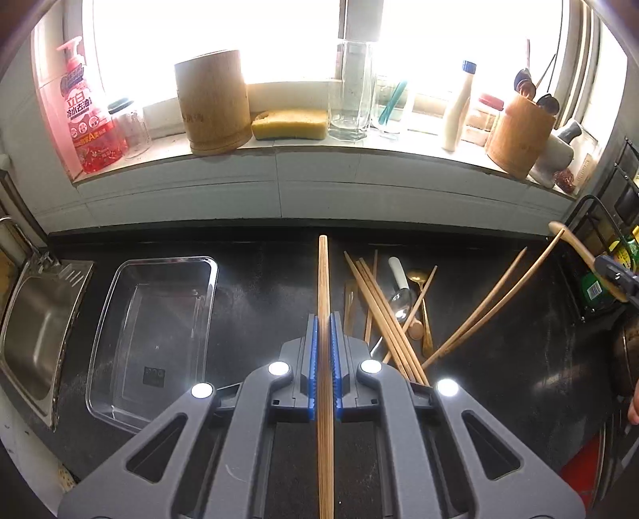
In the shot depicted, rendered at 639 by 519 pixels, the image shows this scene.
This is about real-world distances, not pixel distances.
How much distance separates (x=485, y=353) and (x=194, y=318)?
1.449ft

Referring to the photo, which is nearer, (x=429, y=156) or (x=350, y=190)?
(x=429, y=156)

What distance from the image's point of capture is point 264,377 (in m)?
0.07

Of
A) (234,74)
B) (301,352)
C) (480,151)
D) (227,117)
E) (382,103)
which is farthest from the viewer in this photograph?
(480,151)

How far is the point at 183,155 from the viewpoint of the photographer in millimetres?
288

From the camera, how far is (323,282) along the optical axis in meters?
0.15

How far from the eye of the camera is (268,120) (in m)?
0.28

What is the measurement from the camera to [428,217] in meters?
0.39

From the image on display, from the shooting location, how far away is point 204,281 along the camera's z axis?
0.35 m

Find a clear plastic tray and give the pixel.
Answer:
(152, 339)

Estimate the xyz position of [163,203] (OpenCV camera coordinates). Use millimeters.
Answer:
(-269, -96, 352)

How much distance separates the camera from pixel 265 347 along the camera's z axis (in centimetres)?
30.1

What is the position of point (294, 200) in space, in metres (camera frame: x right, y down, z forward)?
(-0.038, -0.090, 0.365)

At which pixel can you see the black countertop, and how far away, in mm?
(260,288), 357 mm

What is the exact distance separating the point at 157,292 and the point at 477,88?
0.59 m

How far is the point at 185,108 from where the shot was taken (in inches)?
8.96

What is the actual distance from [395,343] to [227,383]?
0.22 meters

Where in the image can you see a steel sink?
(36, 319)

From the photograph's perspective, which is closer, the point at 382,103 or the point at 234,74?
the point at 234,74

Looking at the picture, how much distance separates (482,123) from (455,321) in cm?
34.4
